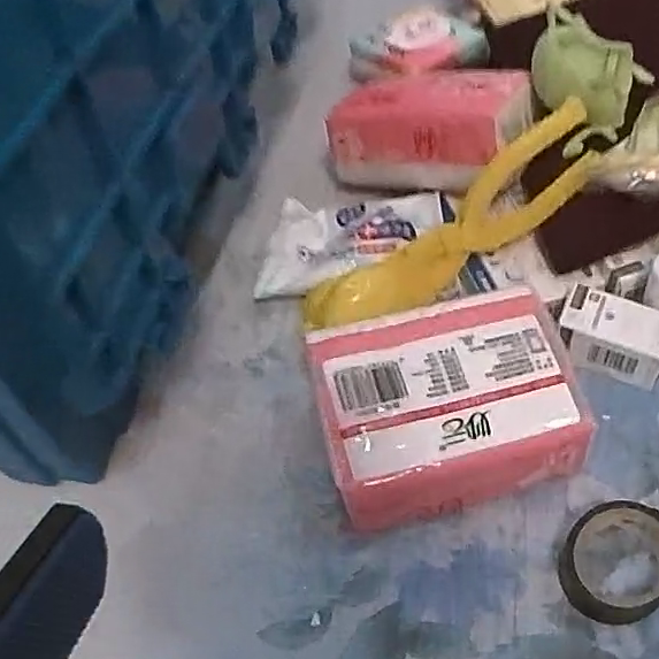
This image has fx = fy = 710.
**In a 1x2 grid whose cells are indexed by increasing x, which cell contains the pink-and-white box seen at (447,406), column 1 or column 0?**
column 1

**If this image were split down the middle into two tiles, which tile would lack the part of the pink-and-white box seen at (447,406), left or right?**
left

